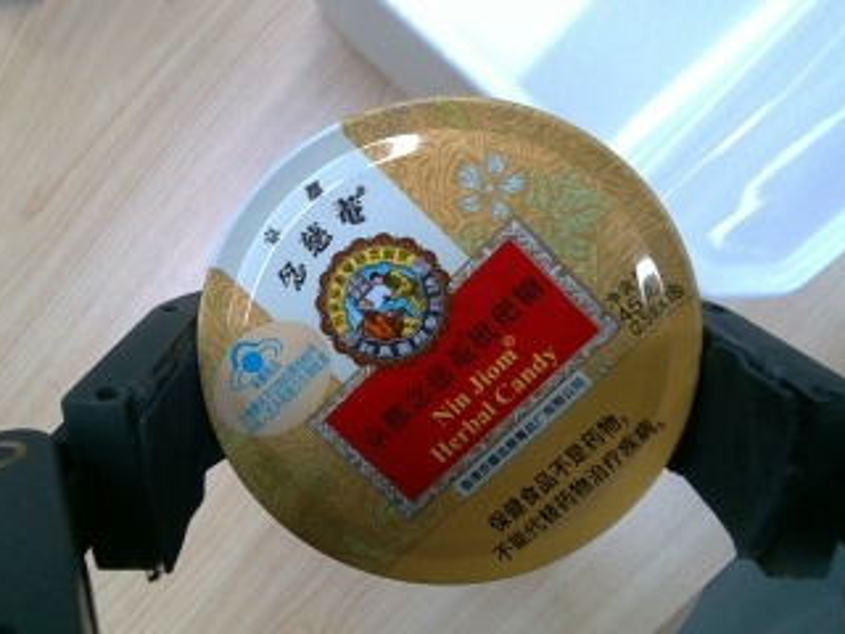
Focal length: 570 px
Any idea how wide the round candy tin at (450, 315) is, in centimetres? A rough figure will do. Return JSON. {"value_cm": 7}
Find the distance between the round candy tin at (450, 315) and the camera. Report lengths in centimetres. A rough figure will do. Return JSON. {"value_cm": 7}
